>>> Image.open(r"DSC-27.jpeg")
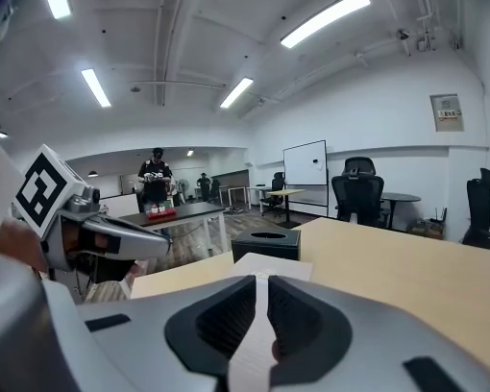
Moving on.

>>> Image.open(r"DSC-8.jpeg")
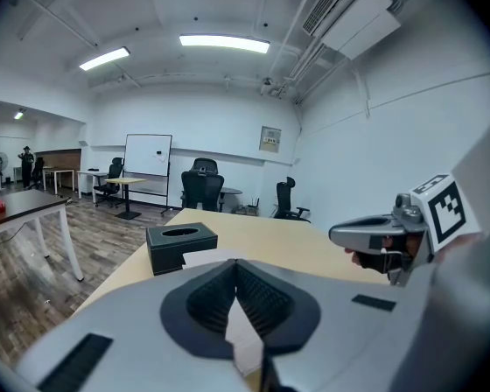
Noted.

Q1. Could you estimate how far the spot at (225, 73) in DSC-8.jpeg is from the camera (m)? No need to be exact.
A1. The spot at (225, 73) in DSC-8.jpeg appears at a camera distance of 2.1 metres.

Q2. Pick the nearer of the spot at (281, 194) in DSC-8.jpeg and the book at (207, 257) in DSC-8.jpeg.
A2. In the depth comparison of the spot at (281, 194) in DSC-8.jpeg and the book at (207, 257) in DSC-8.jpeg, the closer one is the book at (207, 257) in DSC-8.jpeg.

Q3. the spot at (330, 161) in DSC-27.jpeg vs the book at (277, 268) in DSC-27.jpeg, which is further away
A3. Between the spot at (330, 161) in DSC-27.jpeg and the book at (277, 268) in DSC-27.jpeg, the object deeper in the scene is the spot at (330, 161) in DSC-27.jpeg.

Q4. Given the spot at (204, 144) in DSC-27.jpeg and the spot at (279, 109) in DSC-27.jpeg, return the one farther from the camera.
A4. Of the pair the spot at (204, 144) in DSC-27.jpeg and the spot at (279, 109) in DSC-27.jpeg, the one farther out is the spot at (204, 144) in DSC-27.jpeg.

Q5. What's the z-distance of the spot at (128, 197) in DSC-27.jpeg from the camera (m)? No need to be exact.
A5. The z-distance from the camera to the spot at (128, 197) in DSC-27.jpeg is 3.1 metres.

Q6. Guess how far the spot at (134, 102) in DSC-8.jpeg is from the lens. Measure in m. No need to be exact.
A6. The spot at (134, 102) in DSC-8.jpeg appears at a camera distance of 2.2 metres.

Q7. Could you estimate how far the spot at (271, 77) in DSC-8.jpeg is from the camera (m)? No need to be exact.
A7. As far as I can tell, the spot at (271, 77) in DSC-8.jpeg is 2.1 metres from the camera.

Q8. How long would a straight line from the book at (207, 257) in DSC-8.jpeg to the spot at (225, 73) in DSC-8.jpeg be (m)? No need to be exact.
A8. The actual distance between the book at (207, 257) in DSC-8.jpeg and the spot at (225, 73) in DSC-8.jpeg is close to 3.2 metres.

